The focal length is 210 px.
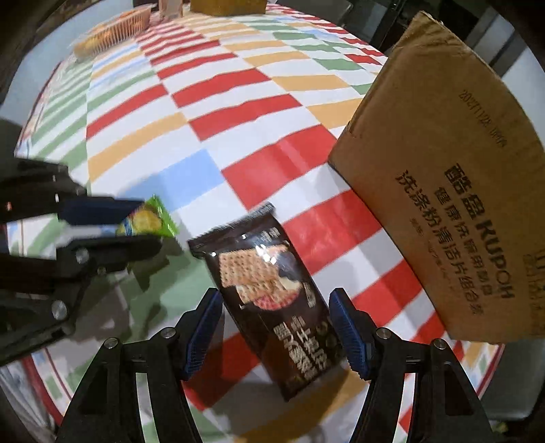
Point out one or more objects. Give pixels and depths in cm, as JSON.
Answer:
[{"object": "cracker packet", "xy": [272, 292], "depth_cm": 12.0}]

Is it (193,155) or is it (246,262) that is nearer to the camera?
(246,262)

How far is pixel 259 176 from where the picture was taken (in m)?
0.16

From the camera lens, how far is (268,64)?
22.0cm

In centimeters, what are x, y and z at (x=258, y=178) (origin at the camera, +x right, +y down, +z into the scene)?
(-1.4, -4.4, 16.0)

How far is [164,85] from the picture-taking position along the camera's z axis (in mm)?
182

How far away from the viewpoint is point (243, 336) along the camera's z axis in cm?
12.4

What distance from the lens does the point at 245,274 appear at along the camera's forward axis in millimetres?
121

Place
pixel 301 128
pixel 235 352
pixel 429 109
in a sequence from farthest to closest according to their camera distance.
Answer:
pixel 301 128 > pixel 235 352 > pixel 429 109

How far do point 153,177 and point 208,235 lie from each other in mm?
73

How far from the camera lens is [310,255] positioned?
0.484 ft

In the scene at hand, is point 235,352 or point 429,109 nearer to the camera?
point 429,109

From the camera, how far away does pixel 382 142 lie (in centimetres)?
11.4

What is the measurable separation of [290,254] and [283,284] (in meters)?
0.02

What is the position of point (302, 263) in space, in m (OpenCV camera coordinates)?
(0.017, 0.018, 0.131)

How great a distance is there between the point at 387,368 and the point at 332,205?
129mm

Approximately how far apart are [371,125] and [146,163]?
17.6cm

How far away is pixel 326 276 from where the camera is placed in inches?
5.71
